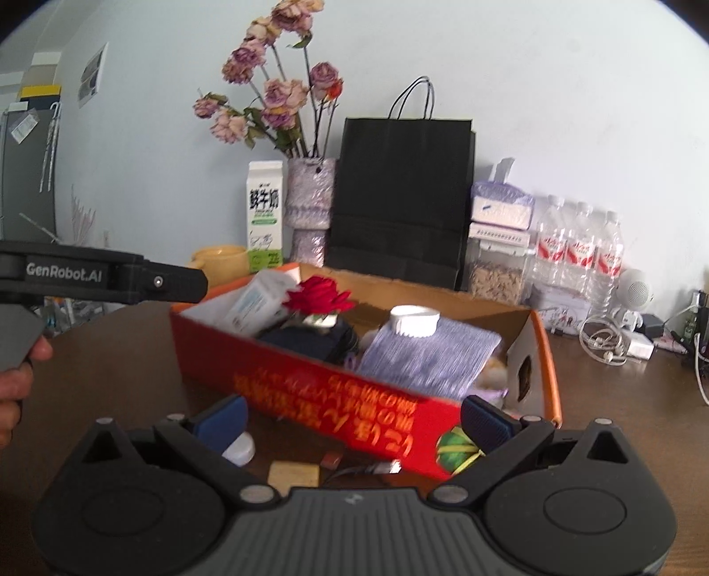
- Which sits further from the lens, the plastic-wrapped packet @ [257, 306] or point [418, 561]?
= plastic-wrapped packet @ [257, 306]
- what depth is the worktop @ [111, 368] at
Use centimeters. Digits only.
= 29.4
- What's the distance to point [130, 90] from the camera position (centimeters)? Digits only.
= 92.1
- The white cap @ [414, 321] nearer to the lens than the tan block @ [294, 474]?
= No.
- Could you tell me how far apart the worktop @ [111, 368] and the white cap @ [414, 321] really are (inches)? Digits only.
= 13.0
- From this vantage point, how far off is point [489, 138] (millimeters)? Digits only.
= 539
